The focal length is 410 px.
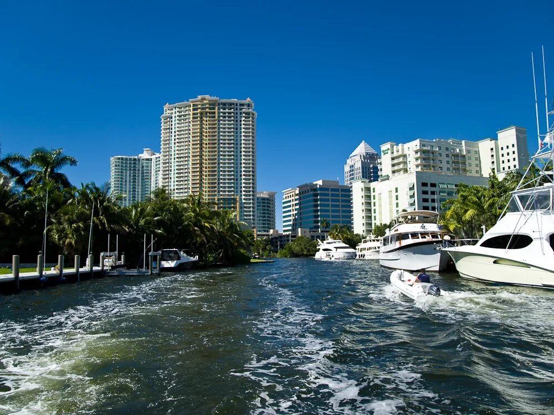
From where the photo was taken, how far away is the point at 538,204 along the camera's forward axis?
1059 inches

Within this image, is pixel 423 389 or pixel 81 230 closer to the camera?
pixel 423 389

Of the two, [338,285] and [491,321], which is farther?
[338,285]

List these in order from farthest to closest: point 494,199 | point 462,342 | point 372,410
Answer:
point 494,199 → point 462,342 → point 372,410

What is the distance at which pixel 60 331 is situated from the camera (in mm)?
14325

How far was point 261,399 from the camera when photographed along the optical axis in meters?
8.21

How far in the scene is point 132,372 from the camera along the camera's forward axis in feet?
31.7

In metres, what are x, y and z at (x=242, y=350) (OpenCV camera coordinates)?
(-0.99, 4.07, 11.78)

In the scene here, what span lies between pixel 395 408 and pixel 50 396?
6830mm

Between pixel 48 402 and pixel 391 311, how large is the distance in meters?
13.8

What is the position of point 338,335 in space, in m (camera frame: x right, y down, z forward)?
(2.00, 4.21, 13.64)

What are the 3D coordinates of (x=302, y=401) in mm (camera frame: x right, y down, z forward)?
(506, 3819, 8155)

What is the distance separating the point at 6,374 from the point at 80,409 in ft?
11.8

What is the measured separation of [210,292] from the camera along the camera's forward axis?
26384 mm

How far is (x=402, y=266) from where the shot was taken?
4320 cm

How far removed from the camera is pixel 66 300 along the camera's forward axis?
22291 mm

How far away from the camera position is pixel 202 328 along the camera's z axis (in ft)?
48.2

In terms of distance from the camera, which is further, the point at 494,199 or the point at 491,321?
the point at 494,199

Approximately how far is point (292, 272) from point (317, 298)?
2649 centimetres

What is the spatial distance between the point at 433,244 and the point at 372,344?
30233mm

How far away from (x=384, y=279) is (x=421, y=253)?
27.4 ft

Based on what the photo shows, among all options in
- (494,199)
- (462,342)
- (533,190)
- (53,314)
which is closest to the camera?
(462,342)

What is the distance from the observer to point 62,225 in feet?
146
